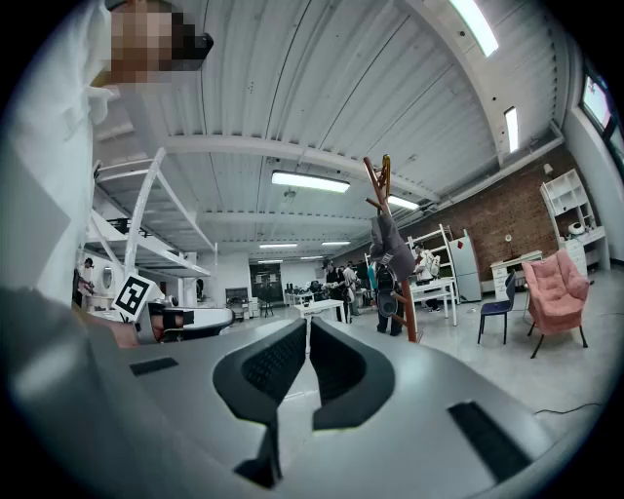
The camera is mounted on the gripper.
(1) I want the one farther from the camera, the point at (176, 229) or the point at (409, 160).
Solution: point at (409, 160)
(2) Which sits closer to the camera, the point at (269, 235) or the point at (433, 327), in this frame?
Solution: point at (433, 327)
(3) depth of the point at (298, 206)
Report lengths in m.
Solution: 3.36
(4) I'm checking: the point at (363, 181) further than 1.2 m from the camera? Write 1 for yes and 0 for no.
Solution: 1
